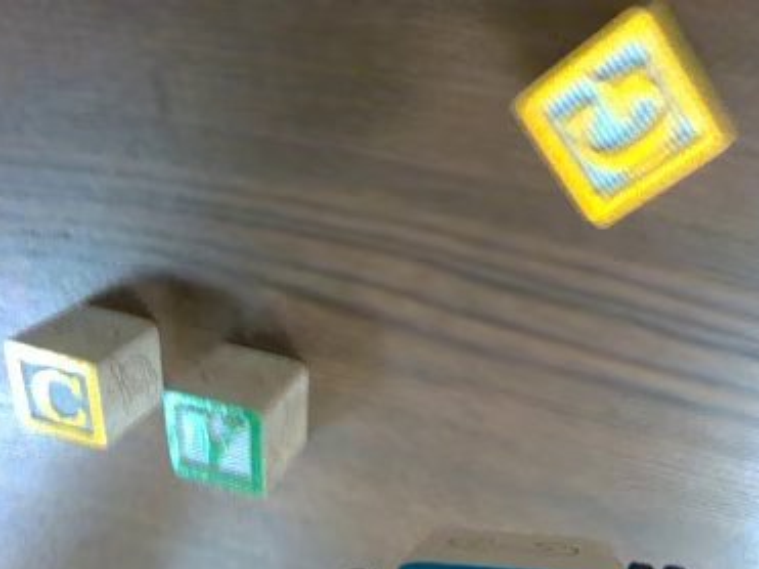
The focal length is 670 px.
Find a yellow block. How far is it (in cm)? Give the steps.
Position in the image: (620, 115)
Edge pixels: (581, 48), (670, 185)
Size in the image = √((670 − 581)² + (185 − 48)²) = 163 px
Actual size ≈ 3.2 cm
Depth = focal length × actual size / size in the image = 670 × 3.2 / 163 = 13.2 cm
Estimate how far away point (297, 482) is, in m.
0.232
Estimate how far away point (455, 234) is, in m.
0.181
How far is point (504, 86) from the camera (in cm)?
16.3
